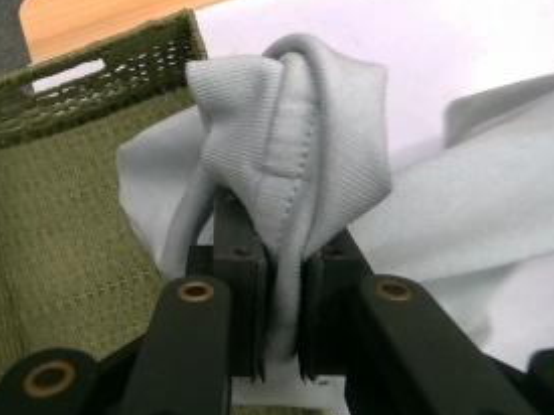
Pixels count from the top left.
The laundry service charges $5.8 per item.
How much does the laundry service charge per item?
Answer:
$5.8
At what distance from the camera does the garment at [293, 158] appear? Answer in cm. A rough figure will do.
Answer:
About 9 cm.
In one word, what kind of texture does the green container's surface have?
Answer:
Woven
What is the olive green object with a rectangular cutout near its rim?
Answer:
A woven basket
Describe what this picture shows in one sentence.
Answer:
A black robotic gripper pinches a bunched-up piece of light grey-blue fabric above a white surface, next to an olive green woven basket.
